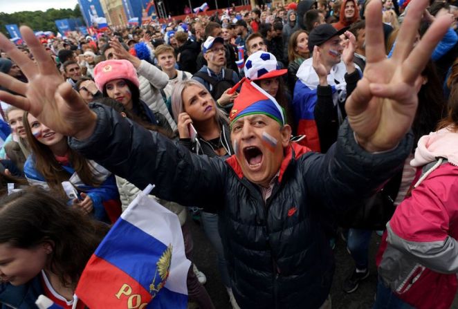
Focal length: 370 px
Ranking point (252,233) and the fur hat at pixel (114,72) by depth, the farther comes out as the fur hat at pixel (114,72).
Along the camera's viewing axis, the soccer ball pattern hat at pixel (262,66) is 2.1 m out.
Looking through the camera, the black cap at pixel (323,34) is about 2.2 m away.
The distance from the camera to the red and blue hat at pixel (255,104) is 1.3 m.
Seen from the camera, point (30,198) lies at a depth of 1.3 m.
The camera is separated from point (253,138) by 1.3 m.
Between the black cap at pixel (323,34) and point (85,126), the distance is 1.7 m.
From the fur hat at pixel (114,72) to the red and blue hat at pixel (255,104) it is 1.1 m.
